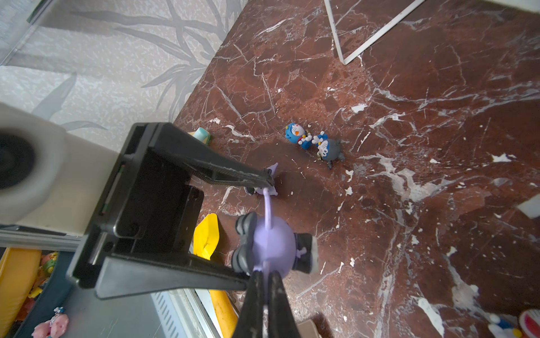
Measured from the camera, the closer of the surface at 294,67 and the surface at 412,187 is the surface at 412,187.
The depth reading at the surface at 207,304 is 31.1 centimetres.
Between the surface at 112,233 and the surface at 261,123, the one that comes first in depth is the surface at 112,233.
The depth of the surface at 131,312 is 40.1 centimetres.
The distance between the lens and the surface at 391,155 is 24.3 centimetres.
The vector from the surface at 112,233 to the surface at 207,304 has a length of 26.5 centimetres.
